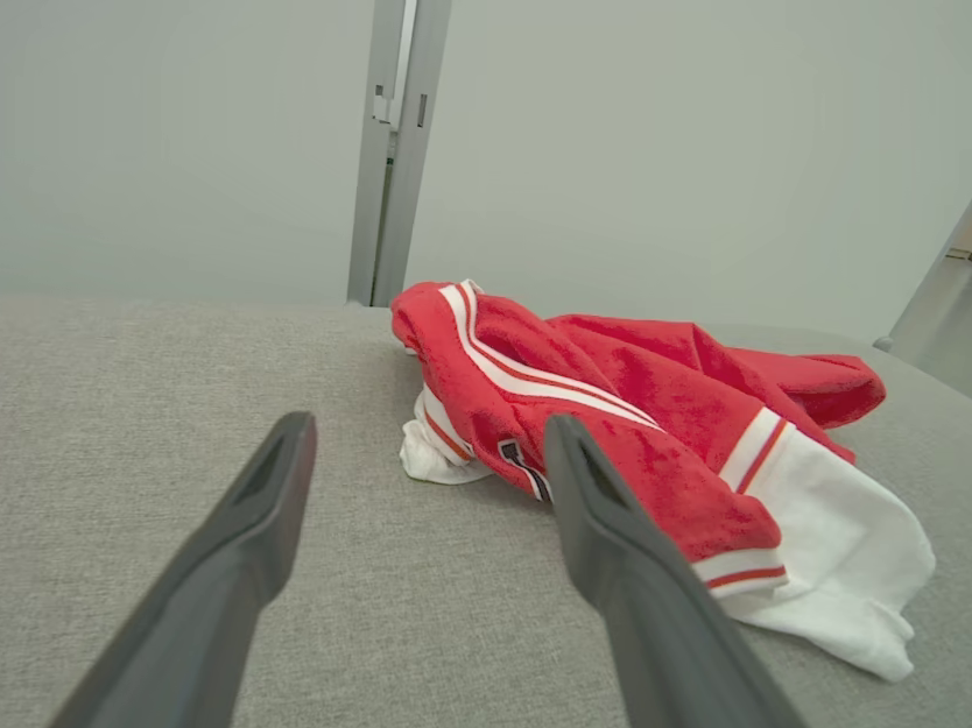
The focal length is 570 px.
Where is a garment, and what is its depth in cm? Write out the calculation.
Pixel: (705, 415)
Endpoints: (392, 328), (926, 540)
Apparent size = sqrt((926 - 392)^2 + (540 - 328)^2) = 575 px
Actual size ≈ 25.8 cm
Distance = focal length * actual size / apparent size = 570 * 25.8 / 575 = 25.6 cm
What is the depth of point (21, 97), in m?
0.56
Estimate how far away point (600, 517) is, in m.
0.08
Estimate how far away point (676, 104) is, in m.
0.73
